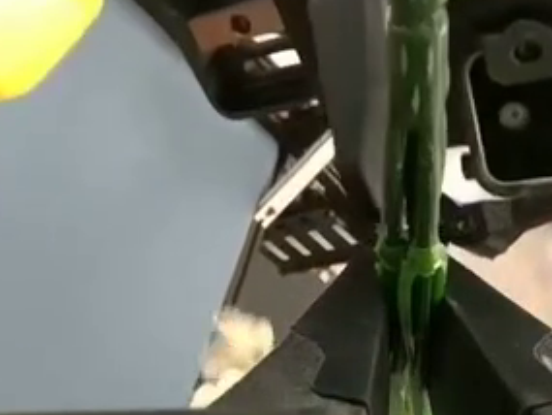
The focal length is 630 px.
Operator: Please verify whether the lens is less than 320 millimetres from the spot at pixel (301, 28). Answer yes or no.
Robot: Yes
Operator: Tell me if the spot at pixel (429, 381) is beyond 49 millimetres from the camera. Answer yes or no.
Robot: Yes
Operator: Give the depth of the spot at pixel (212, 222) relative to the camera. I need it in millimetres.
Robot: 644 millimetres
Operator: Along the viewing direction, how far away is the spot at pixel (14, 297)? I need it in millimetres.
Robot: 484 millimetres
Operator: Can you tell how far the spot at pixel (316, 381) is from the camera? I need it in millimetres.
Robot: 64 millimetres
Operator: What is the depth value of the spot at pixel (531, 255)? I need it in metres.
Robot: 3.461 metres
